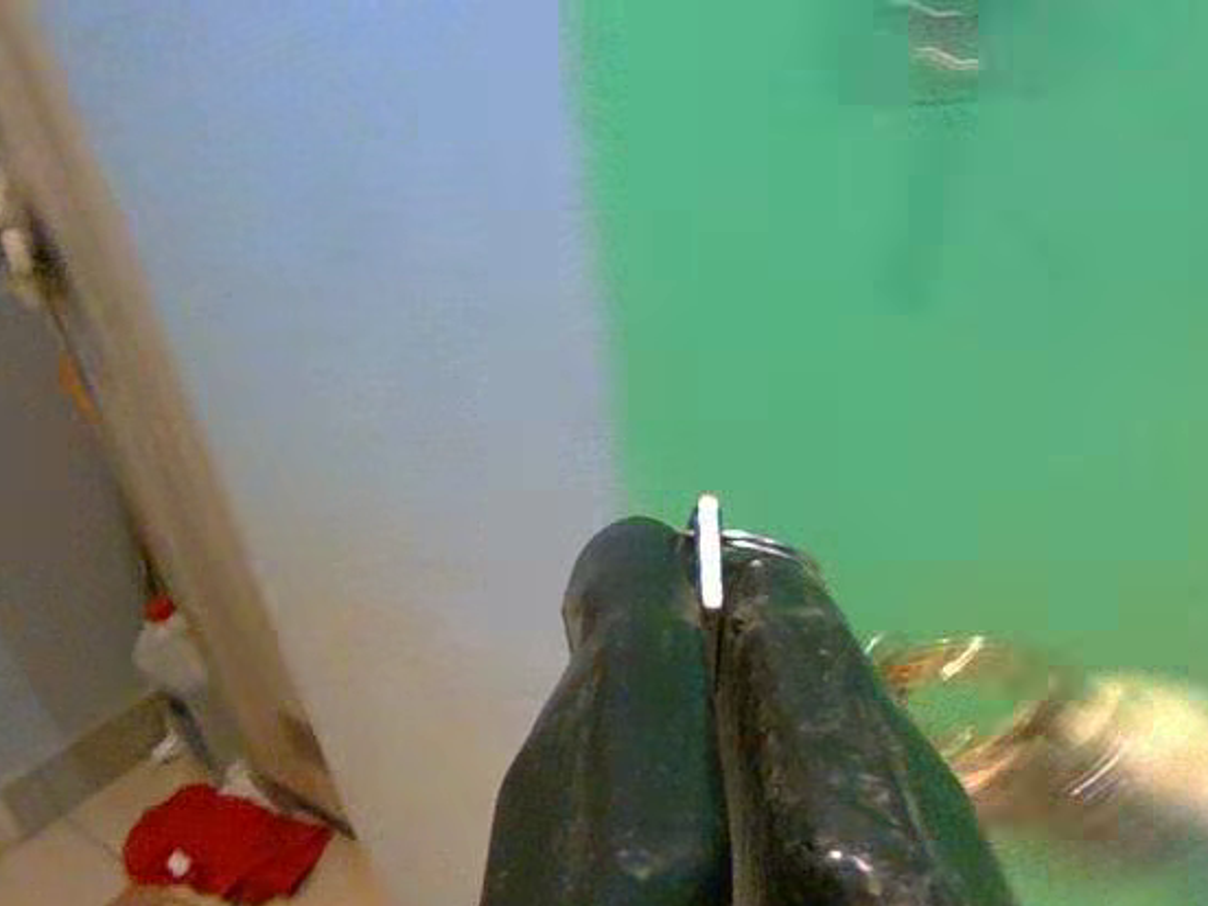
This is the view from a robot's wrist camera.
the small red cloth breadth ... 11.4cm
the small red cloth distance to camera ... 104.3cm
